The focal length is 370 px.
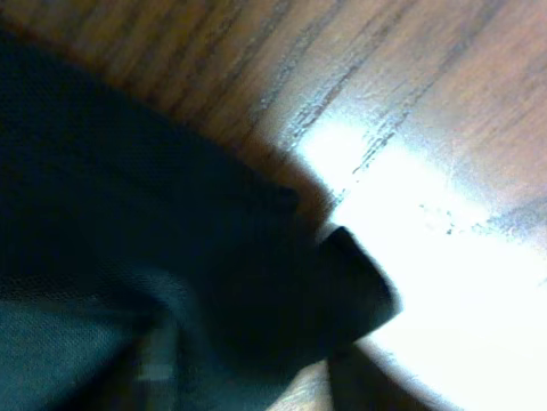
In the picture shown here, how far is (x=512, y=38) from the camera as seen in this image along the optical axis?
7.4 cm

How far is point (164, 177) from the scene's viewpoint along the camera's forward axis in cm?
7.3

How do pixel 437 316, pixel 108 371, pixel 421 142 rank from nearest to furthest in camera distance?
pixel 108 371 < pixel 421 142 < pixel 437 316

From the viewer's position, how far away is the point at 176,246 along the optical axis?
80mm

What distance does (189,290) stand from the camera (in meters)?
0.085

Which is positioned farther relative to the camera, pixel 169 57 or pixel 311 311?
pixel 311 311

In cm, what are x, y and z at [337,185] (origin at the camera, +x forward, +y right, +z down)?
(8.4, 1.4, -0.4)

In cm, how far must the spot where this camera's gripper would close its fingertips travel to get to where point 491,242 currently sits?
7.1

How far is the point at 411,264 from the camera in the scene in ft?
0.330

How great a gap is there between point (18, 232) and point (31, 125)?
0.023 metres

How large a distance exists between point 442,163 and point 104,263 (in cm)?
7.8

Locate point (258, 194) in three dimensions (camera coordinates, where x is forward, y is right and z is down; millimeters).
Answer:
(79, -3, -2)

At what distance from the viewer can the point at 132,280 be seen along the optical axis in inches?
3.17

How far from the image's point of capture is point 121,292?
0.082m

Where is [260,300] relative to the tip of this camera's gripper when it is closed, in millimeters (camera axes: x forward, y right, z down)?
(-3, 6, -11)

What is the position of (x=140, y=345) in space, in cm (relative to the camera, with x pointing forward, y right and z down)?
(7.0, -2.6, 2.7)

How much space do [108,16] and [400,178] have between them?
0.067 meters

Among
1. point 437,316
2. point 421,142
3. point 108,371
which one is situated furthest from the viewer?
point 437,316

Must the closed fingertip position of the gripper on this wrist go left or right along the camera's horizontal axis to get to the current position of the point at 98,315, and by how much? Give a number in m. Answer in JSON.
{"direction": "left", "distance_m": 0.033}

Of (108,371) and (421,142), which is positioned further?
(421,142)

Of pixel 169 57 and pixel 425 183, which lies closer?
pixel 169 57

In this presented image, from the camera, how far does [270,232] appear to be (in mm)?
84

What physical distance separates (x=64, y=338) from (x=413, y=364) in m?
0.106

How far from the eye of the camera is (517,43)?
0.247ft

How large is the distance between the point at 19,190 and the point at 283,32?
0.058m

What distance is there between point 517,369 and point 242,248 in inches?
4.53

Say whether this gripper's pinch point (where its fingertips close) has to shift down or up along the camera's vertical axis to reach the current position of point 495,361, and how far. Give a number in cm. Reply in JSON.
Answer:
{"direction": "down", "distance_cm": 1.8}
